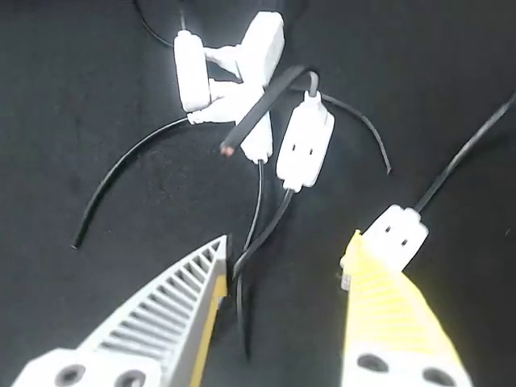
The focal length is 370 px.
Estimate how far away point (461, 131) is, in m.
0.260
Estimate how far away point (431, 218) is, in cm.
24.2
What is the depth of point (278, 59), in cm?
28.6
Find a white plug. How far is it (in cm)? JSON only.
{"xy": [307, 137], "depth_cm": 24.5}
